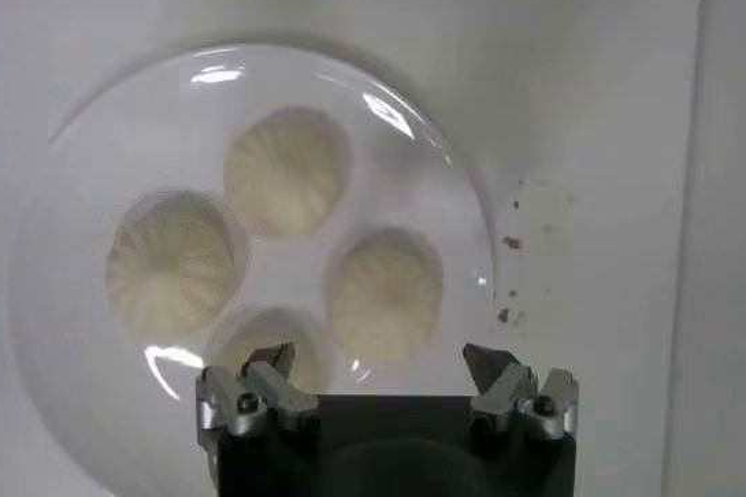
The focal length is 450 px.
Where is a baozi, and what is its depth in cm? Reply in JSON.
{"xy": [288, 171], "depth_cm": 30.9}
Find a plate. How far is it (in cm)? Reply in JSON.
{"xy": [81, 144], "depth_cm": 27.6}
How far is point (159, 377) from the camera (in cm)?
29.9
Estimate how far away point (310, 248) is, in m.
0.316
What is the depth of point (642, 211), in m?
0.355
